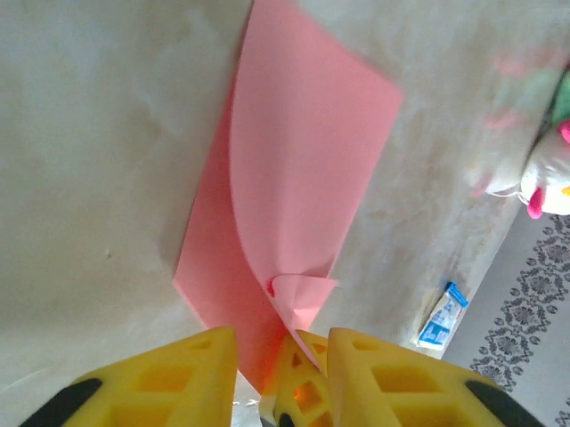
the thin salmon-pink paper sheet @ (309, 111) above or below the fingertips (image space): above
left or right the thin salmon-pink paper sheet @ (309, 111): right
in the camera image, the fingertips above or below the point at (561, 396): above
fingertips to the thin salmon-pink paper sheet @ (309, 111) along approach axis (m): 0.066
